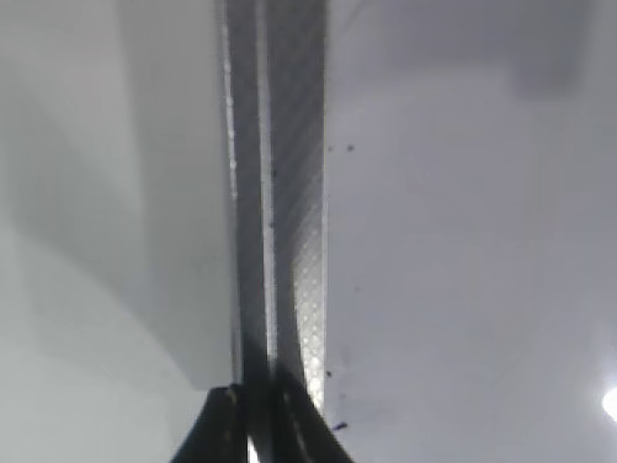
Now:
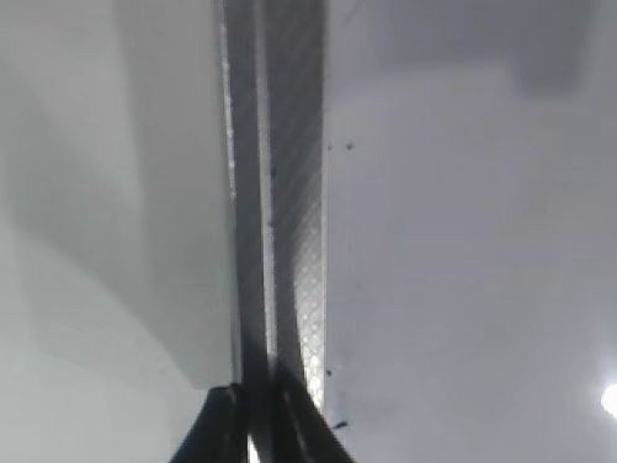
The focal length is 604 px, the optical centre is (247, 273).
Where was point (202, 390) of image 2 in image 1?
[202, 391]
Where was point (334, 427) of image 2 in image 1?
[334, 429]
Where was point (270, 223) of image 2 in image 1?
[271, 224]
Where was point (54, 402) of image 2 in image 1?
[55, 403]
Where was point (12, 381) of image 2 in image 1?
[14, 382]
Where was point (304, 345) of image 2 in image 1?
[304, 346]
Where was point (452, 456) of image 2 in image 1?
[452, 458]
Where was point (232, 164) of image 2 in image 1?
[233, 165]
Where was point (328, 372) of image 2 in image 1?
[328, 373]
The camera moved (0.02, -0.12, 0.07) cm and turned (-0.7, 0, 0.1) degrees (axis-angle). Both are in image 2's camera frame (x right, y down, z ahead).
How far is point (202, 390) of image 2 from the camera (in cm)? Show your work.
Same point in image 1: (202, 391)
Lens distortion: small
Corrected for the turn = (202, 391) rotated by (0.7, 0, -0.1) degrees = (202, 383)
Shift in y = 383 − 390 = -7 px, too small to triangulate
Estimated depth ≈ 14.0 cm
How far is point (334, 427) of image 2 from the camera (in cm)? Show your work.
Same point in image 1: (334, 429)
Lens distortion: small
Corrected for the turn = (334, 429) rotated by (0.7, 0, -0.1) degrees = (334, 421)
Shift in y = 421 − 427 = -6 px, too small to triangulate
Estimated depth ≈ 14.4 cm
